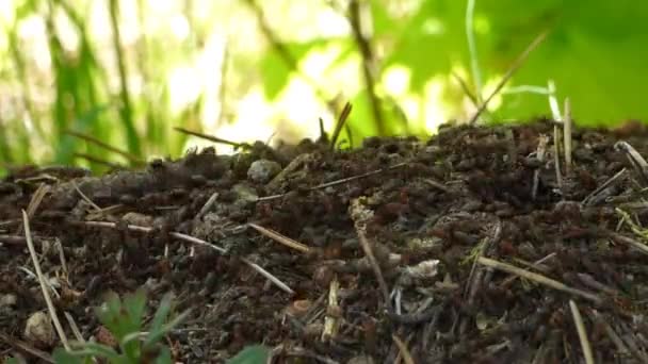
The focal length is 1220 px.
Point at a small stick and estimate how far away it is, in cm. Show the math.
Location: (198, 243)
Opposite edges: (85, 221), (292, 290)
Span in the image = √((292 − 85)² + (290 − 221)²) = 218 px
Physical span ≈ 8.5 cm
Distance = focal length × physical span / span in the image = 1220 × 8.5 / 218 = 47.6 cm
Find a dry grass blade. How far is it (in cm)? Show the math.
Location: (44, 283)
Opposite edges: (22, 210), (66, 349)
Span in the image = √((66 − 22)² + (349 − 210)²) = 146 px
Physical span ≈ 5.5 cm
Distance = focal length × physical span / span in the image = 1220 × 5.5 / 146 = 46.0 cm
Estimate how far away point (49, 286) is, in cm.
47.5
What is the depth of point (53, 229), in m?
0.509
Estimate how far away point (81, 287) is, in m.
0.476
